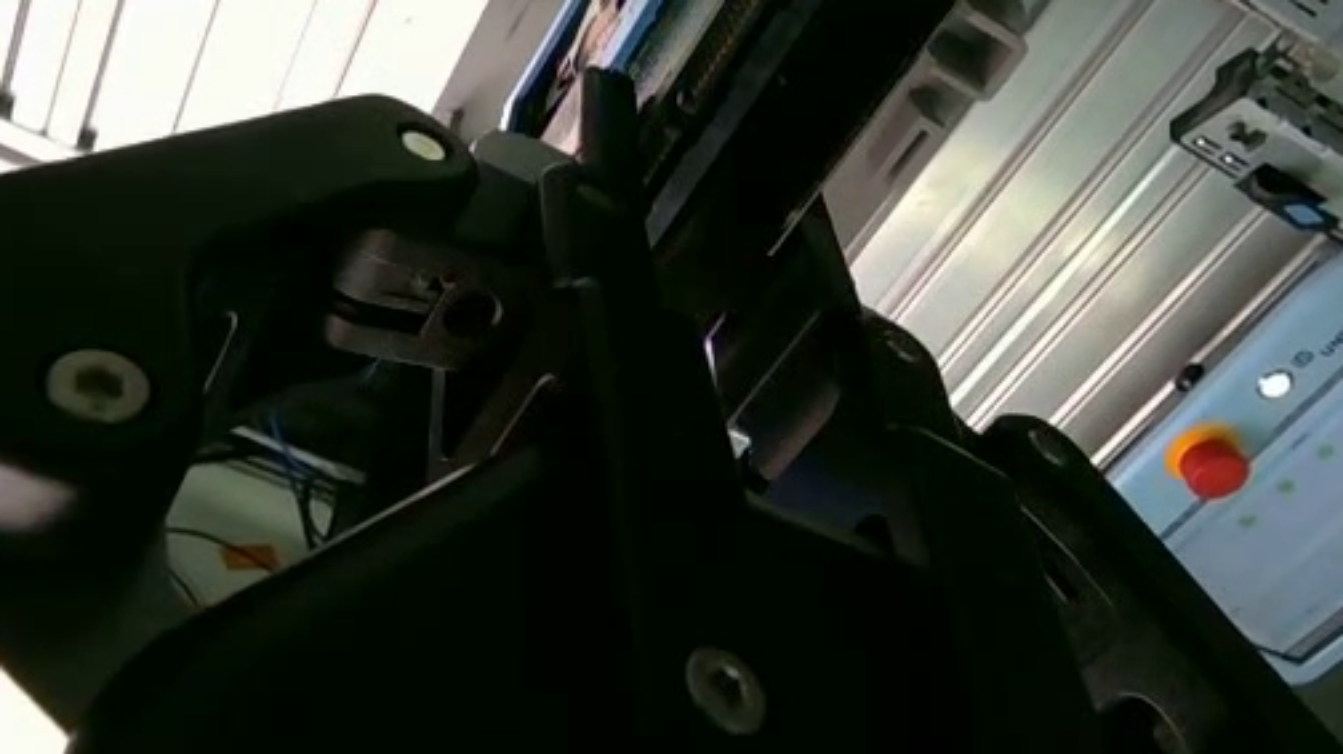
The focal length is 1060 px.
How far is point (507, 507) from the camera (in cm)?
8.1
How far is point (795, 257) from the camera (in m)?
0.142
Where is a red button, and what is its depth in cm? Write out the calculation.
Pixel: (1211, 467)
Opposite edges: (1190, 445), (1235, 490)
Size in pixels = √((1235 - 1190)² + (490 - 445)²) = 64 px
Actual size ≈ 3.0 cm
Depth = focal length × actual size / size in pixels = 1060 × 3.0 / 64 = 49.7 cm
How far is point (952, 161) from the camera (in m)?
0.499
